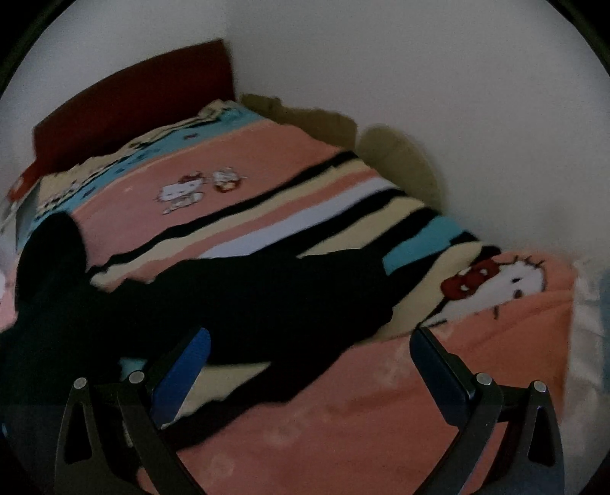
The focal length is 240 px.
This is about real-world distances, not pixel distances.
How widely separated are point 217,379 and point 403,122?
1.818 ft

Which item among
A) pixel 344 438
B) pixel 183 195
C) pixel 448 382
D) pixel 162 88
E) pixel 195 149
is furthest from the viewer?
pixel 162 88

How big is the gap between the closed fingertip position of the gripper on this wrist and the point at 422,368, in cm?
6.4

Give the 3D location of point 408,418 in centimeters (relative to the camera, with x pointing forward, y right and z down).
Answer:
(16.8, 9.1, 14.8)

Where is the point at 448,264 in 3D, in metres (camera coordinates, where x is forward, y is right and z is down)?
(0.279, 0.186, 0.007)

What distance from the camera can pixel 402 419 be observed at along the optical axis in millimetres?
169

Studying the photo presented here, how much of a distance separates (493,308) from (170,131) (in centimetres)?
136.6

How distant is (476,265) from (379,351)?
0.18m

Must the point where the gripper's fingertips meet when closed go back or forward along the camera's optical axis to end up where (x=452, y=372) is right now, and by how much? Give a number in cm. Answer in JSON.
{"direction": "back", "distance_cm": 6.1}

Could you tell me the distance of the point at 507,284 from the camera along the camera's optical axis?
8.08 inches

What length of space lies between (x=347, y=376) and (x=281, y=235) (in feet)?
0.81

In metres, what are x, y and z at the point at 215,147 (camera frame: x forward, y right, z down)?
(0.731, -0.344, -0.403)

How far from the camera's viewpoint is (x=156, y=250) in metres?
0.39

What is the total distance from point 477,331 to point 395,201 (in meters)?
0.27

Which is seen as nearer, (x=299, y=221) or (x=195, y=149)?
(x=299, y=221)

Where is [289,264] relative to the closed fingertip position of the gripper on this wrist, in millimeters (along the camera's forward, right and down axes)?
(172, -28, -30)

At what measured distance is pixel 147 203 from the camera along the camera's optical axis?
52.4 centimetres

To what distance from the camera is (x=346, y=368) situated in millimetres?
198

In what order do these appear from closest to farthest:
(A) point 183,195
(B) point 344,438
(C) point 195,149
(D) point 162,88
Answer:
(B) point 344,438 → (A) point 183,195 → (C) point 195,149 → (D) point 162,88

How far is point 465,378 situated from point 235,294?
0.802 ft

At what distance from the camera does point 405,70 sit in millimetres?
336

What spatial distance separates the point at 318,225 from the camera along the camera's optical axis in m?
0.39

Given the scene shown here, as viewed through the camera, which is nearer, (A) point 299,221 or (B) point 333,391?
(B) point 333,391

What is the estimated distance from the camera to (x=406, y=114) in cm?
40.0

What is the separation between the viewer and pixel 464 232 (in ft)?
1.08

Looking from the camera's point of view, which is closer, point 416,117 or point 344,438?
point 344,438

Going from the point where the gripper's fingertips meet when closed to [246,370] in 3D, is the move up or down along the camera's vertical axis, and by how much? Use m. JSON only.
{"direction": "down", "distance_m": 0.067}
